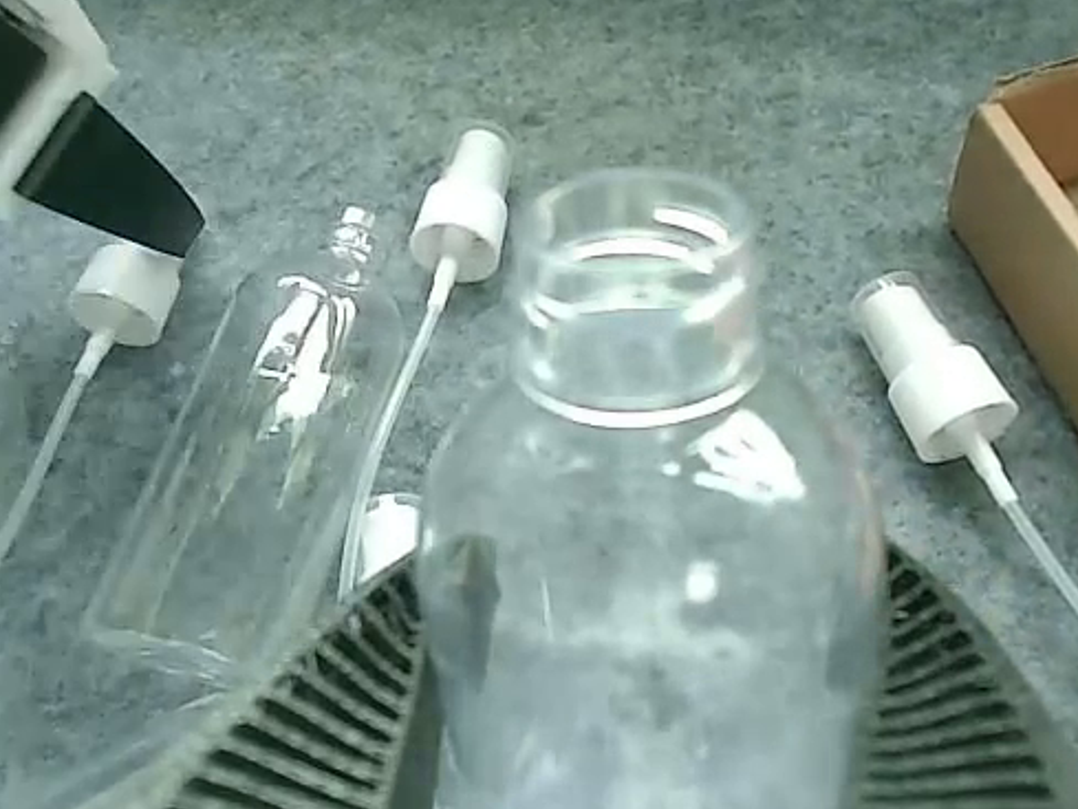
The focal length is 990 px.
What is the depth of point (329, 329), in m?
0.258
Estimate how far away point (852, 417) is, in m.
0.233
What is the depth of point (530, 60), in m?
0.301
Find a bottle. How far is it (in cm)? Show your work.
Location: (223, 569)
Edges: (177, 663), (372, 245)
Apparent span = √((372 - 177)² + (663 - 245)²) = 461 px
Real span ≈ 11.4 cm
Distance = focal length × real span / apparent span = 990 × 11.4 / 461 = 24.5 cm
